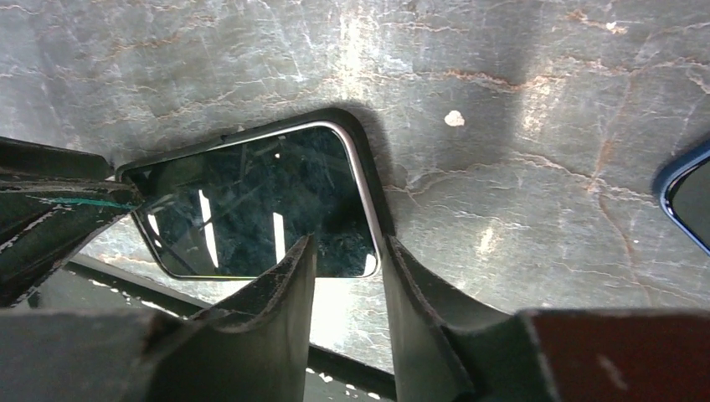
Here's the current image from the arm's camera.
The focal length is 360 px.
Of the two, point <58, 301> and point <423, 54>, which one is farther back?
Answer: point <58, 301>
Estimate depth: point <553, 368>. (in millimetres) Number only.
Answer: 31
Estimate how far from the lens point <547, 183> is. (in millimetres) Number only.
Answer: 137
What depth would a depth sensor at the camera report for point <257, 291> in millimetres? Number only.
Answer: 88
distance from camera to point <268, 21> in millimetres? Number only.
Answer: 146
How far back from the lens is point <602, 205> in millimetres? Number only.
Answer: 134
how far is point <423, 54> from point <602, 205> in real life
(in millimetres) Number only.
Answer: 88
